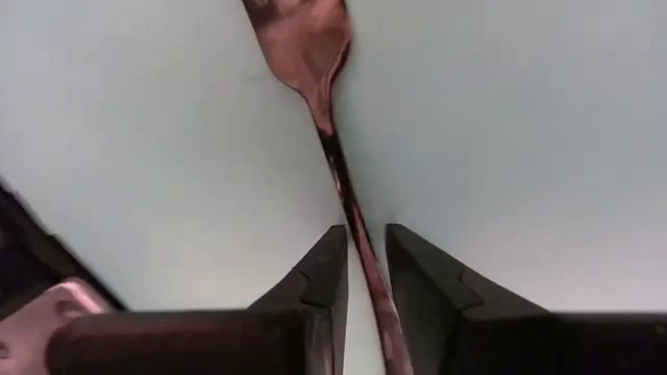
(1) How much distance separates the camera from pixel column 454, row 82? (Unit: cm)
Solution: 9.2 cm
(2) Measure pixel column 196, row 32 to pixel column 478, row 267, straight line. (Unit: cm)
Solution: 11.6 cm
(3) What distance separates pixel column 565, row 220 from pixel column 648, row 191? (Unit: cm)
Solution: 2.2 cm
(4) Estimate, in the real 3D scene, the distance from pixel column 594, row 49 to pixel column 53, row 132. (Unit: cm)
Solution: 16.6 cm
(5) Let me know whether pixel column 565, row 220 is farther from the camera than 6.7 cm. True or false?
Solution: true
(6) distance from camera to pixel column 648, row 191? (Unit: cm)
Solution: 9.5 cm
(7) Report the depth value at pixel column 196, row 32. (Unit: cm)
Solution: 9.8 cm
